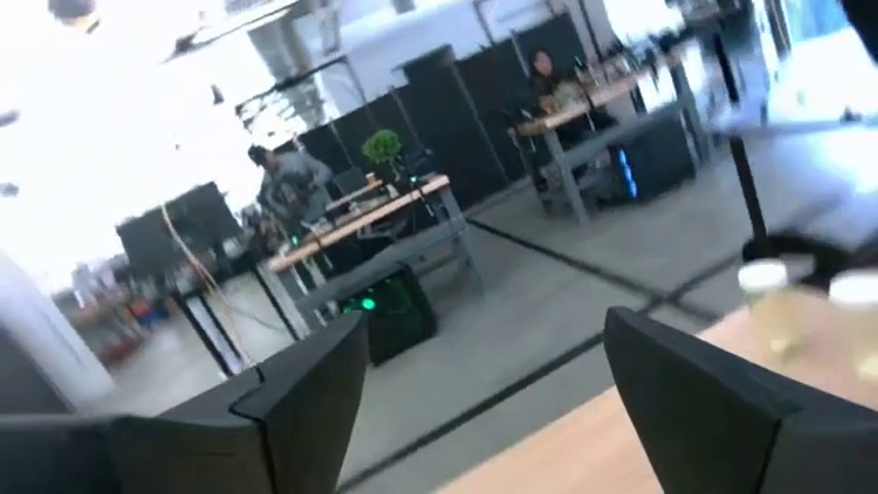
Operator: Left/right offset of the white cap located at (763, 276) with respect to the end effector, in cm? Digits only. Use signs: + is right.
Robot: 20.1
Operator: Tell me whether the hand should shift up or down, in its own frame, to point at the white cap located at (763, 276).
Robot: down
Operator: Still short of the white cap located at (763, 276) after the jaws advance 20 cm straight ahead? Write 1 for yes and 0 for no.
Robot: 0
